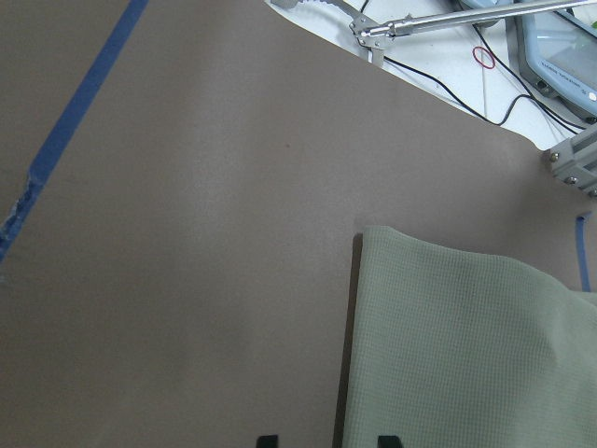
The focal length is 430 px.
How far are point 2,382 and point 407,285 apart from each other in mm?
221

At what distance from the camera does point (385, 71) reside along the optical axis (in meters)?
0.363

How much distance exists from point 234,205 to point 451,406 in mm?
177

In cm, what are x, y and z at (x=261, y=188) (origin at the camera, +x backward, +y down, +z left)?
(-26.7, -2.4, 2.3)

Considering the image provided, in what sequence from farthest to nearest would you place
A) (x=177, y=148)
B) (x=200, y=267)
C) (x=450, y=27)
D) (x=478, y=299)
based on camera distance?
1. (x=450, y=27)
2. (x=478, y=299)
3. (x=177, y=148)
4. (x=200, y=267)

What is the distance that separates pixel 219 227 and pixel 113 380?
9.4cm

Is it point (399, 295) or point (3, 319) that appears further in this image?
point (399, 295)

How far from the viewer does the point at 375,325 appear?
0.260 meters

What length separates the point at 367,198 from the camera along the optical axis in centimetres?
30.0

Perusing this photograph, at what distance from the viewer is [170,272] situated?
0.224m

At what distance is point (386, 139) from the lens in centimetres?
33.1

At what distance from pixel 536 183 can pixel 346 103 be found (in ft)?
0.641

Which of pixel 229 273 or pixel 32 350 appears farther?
pixel 229 273

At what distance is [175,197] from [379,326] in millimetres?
141

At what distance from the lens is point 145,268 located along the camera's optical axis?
0.219 meters

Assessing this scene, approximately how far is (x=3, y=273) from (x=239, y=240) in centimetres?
11.3

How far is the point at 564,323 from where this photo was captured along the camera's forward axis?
0.314 m

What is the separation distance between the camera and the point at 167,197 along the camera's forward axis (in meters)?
0.239

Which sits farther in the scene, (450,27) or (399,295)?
(450,27)

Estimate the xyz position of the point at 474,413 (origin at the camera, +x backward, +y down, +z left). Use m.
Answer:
(-0.266, 0.115, -0.107)

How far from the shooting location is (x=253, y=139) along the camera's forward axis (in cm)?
27.9

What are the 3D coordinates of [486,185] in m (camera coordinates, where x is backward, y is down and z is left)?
(-0.360, -0.034, -0.155)

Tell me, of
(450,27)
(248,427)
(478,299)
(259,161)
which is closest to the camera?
(248,427)
